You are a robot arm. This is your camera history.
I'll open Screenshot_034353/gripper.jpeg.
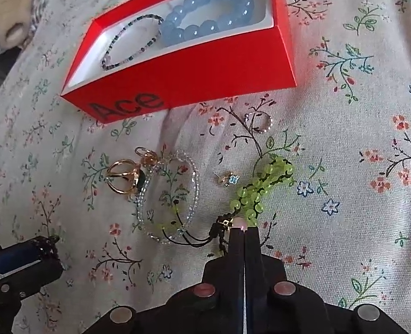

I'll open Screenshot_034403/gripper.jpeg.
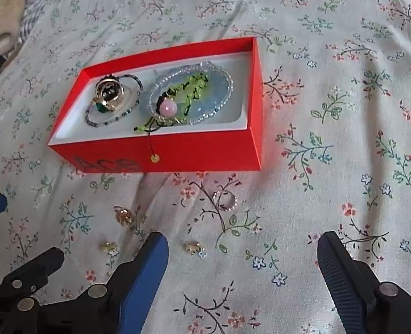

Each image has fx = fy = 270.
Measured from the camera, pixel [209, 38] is 11.7 inches away.
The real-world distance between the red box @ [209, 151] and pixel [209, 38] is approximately 7.2 inches.
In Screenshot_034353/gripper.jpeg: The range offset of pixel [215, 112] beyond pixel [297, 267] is 2.2 inches.
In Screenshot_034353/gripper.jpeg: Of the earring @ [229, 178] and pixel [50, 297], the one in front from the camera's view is the earring @ [229, 178].
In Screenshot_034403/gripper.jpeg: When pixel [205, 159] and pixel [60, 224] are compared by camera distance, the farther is pixel [60, 224].
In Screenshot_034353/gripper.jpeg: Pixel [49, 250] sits 6.7 inches from the camera.
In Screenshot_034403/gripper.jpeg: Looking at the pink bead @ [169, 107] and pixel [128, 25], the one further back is pixel [128, 25].
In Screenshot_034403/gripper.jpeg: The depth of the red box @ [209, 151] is 7.2 inches.
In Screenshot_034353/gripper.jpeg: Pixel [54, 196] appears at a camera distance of 9.5 inches.
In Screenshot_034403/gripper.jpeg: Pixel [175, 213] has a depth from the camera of 7.9 inches.
